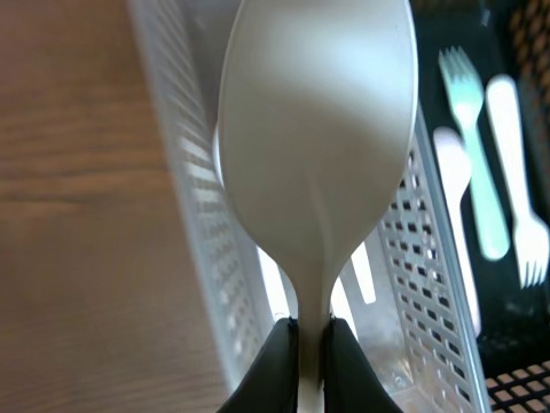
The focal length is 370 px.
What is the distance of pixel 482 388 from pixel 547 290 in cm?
14.3

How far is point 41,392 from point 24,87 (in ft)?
0.691

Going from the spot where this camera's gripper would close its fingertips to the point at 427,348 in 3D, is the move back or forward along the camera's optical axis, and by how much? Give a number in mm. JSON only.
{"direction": "forward", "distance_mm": 138}

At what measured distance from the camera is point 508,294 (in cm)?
26.8

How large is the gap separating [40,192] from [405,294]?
0.261 meters

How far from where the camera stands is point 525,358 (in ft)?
0.876

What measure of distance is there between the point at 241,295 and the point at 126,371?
10.5 centimetres

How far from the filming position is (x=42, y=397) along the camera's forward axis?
269mm

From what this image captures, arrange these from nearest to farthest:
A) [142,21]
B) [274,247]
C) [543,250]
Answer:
[274,247] < [142,21] < [543,250]

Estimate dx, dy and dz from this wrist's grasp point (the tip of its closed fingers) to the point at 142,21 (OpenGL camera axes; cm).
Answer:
(-7.0, 12.3, -8.9)

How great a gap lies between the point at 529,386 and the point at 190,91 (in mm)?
304

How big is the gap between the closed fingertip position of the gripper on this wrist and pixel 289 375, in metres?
0.031

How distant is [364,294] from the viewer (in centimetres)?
27.2

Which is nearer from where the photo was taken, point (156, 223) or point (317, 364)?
point (317, 364)

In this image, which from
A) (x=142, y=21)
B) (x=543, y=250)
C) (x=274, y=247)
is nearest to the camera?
(x=274, y=247)

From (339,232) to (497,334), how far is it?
269 mm

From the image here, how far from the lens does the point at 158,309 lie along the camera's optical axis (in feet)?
0.888

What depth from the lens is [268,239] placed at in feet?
0.239

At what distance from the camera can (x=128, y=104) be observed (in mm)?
271

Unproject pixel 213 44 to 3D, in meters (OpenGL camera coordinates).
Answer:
(-0.043, 0.115, -0.268)

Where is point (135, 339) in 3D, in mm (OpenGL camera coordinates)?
(-97, -93, -270)

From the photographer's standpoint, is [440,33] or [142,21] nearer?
[142,21]

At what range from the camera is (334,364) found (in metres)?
0.067

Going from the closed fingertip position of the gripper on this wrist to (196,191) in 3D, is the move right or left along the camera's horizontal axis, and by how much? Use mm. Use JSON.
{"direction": "left", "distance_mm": 46}

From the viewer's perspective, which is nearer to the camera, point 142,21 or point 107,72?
point 142,21

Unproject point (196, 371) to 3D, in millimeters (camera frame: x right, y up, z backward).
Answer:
(-56, -118, -271)

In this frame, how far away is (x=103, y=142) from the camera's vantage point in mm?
270
